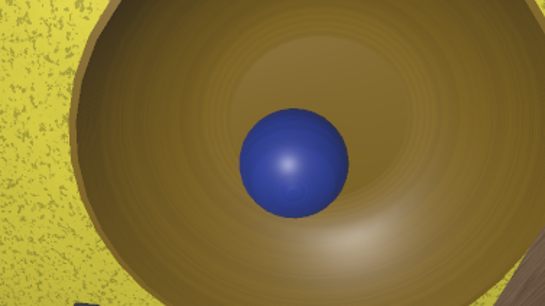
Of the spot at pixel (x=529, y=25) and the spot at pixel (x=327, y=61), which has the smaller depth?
the spot at pixel (x=529, y=25)

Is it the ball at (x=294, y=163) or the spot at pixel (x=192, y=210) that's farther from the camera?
the spot at pixel (x=192, y=210)

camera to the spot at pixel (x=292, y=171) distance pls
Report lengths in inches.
6.4 inches

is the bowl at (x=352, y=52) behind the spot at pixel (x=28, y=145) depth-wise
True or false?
false

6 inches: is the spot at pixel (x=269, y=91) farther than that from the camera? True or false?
true

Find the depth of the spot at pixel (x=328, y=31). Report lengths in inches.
7.1 inches

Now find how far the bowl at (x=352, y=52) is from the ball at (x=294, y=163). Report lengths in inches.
2.1 inches

